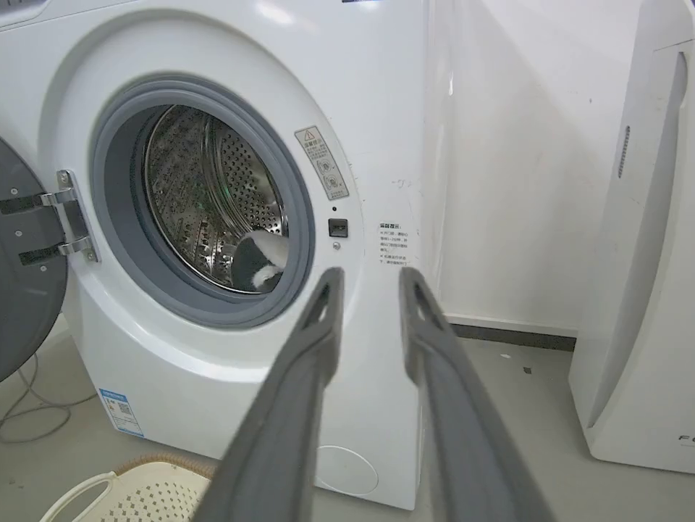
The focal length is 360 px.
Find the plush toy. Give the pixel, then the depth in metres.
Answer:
(259, 262), 0.668 metres

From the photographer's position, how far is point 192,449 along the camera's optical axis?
2.216 ft

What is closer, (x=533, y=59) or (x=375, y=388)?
(x=375, y=388)

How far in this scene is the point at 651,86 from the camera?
438 millimetres

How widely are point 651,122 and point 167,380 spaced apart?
81.6 centimetres

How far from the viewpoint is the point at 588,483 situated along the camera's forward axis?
590mm

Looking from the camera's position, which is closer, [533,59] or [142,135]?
[142,135]

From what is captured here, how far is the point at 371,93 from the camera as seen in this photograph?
0.326 metres

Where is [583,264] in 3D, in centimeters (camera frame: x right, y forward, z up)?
(55.2, 80.2, -0.9)

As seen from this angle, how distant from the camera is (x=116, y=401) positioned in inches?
27.03

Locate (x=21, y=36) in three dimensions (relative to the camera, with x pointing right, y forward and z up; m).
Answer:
(-0.394, 0.424, 0.270)

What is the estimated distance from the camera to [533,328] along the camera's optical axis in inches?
35.73

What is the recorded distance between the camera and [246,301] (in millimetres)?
584

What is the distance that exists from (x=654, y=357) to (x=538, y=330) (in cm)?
41.8

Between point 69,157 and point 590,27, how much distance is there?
90.8 centimetres

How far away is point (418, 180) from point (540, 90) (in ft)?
1.816

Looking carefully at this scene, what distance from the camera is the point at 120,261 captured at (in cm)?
55.2
